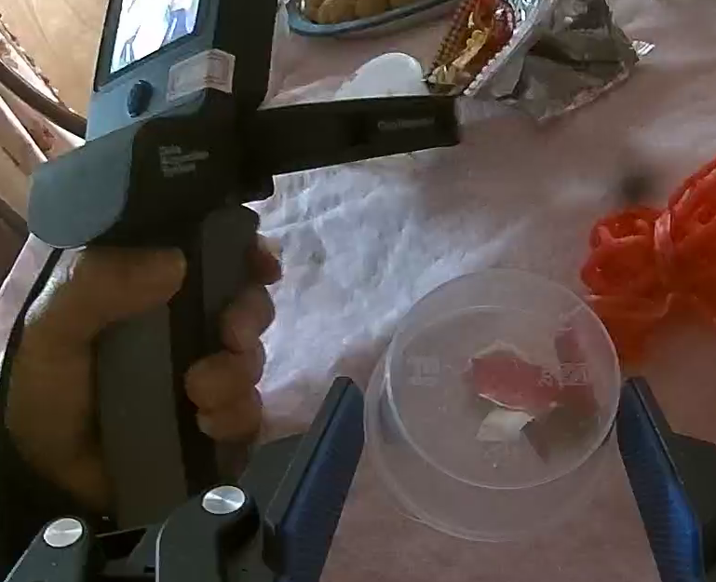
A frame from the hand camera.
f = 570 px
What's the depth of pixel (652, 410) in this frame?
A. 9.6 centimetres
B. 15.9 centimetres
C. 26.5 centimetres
A.

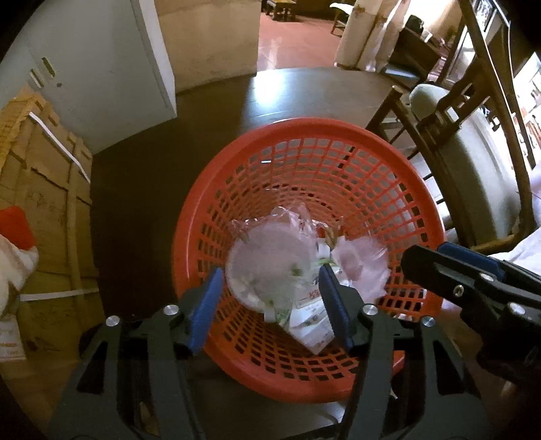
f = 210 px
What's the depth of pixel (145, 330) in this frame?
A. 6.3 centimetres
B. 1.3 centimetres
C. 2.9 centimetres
A.

